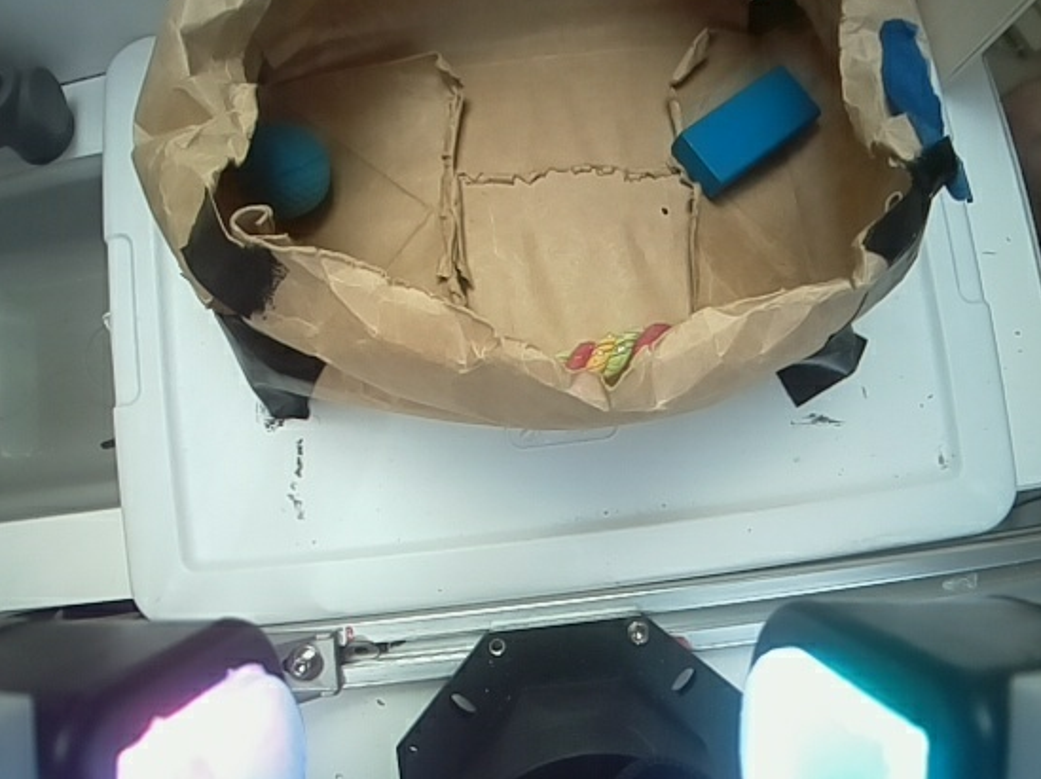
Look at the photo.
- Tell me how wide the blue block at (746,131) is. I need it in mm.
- About 32 mm across.
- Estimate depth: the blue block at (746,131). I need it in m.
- I'd say 0.264 m.
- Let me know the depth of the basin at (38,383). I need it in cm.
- Somewhere near 32.6 cm.
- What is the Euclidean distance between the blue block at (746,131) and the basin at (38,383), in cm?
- It comes to 37.7 cm.
